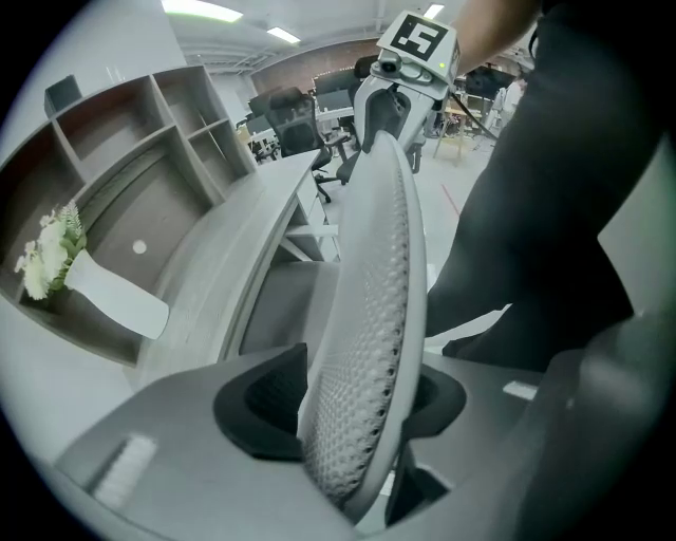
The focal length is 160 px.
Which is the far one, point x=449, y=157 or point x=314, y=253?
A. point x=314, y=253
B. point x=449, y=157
B
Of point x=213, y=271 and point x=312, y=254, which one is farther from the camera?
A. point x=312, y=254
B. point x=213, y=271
A
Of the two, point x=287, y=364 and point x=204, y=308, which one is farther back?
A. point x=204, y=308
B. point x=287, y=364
A
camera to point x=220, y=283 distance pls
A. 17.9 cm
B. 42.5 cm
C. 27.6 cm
C
